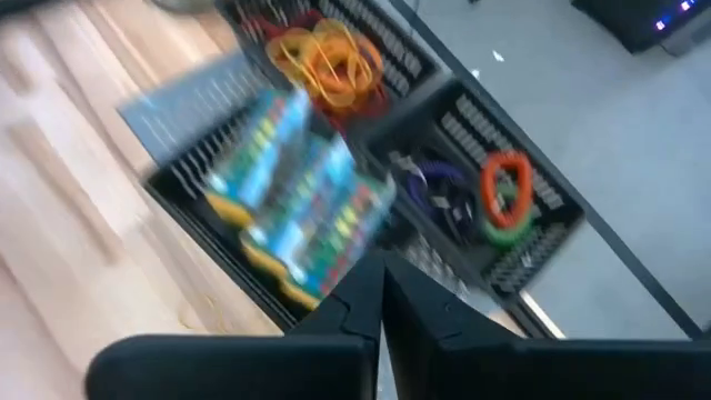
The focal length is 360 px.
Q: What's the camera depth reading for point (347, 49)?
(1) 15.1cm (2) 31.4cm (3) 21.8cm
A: 2
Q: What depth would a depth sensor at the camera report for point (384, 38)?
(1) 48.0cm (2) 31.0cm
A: 2
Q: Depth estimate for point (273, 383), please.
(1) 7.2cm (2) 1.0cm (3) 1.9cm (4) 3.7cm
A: 4
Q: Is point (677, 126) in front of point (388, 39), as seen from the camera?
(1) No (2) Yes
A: 1
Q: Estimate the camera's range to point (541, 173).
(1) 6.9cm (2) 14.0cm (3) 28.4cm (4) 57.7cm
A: 3
